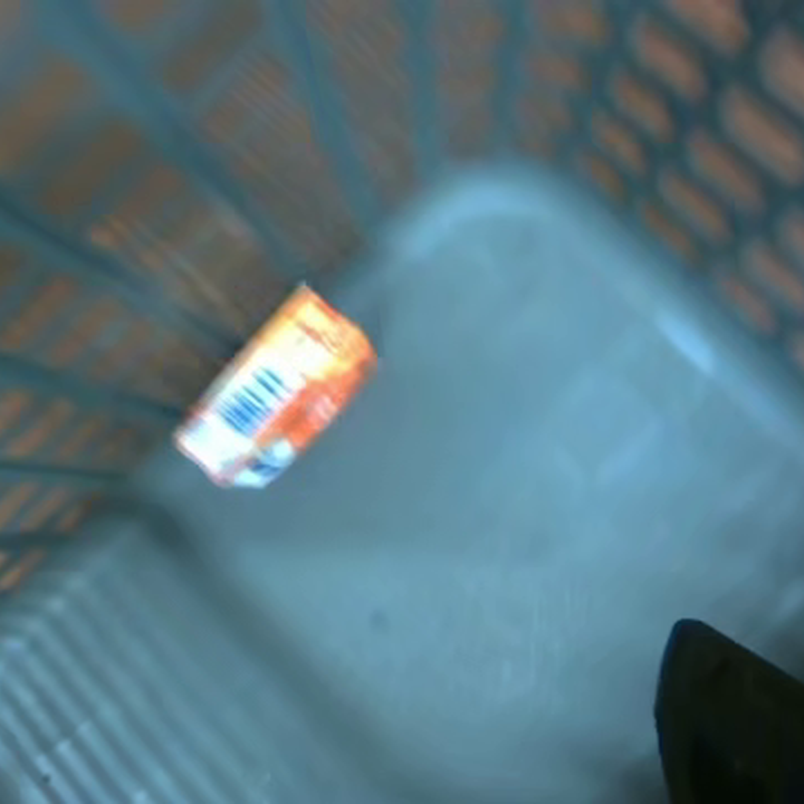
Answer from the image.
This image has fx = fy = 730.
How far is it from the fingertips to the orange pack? Approx. 168 mm
